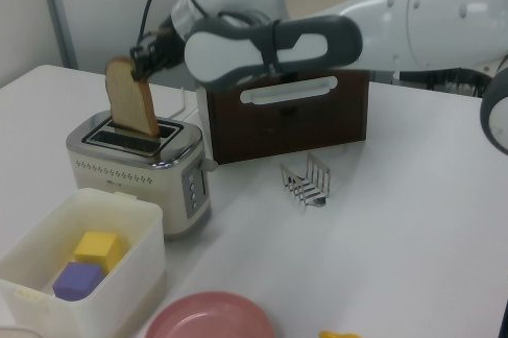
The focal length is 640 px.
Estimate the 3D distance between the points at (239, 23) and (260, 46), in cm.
7.5
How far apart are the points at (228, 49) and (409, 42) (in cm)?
22.3
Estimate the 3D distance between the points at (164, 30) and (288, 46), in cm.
30.2
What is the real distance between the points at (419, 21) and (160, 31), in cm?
45.4
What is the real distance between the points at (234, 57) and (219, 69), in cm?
2.7
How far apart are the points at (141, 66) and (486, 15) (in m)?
0.569
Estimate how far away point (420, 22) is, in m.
0.686
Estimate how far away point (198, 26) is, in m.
0.838
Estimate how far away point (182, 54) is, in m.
1.009
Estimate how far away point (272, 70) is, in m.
0.784
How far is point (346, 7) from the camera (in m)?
0.734
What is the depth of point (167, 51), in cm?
101.2
